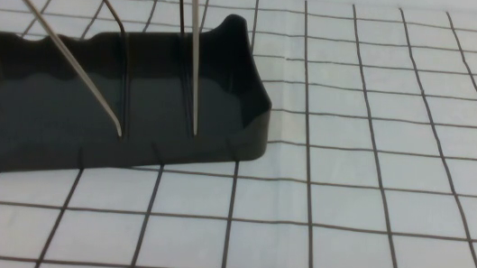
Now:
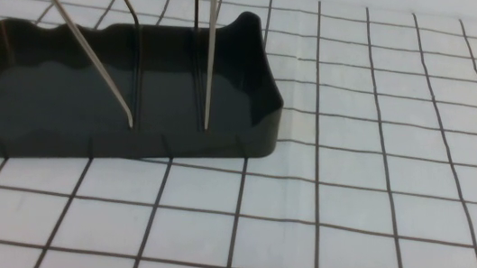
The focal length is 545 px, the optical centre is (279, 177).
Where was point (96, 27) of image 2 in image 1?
[83, 37]
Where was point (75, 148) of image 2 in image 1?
[65, 160]
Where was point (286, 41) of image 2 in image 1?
[273, 42]
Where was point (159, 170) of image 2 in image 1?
[150, 177]
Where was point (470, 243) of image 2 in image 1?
[463, 236]
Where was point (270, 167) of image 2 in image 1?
[262, 169]
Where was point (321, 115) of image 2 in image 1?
[311, 114]
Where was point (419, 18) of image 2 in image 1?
[406, 12]
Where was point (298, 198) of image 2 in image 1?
[290, 199]
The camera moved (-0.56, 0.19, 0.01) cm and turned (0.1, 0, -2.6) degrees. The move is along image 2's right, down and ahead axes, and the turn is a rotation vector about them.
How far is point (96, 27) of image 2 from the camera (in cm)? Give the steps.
Same point in image 1: (83, 37)
Lens distortion: small
Corrected for the turn = (83, 37) rotated by (-0.1, 0, 2.6) degrees = (90, 29)
Parallax in x = 90 - 96 = -6 px, too small to triangulate
Depth ≈ 47.6 cm
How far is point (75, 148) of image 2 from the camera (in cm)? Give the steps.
Same point in image 1: (65, 160)
Lens distortion: small
Corrected for the turn = (65, 160) rotated by (-0.1, 0, 2.6) degrees = (66, 151)
Parallax in x = 66 - 75 = -9 px, too small to triangulate
Depth ≈ 34.4 cm
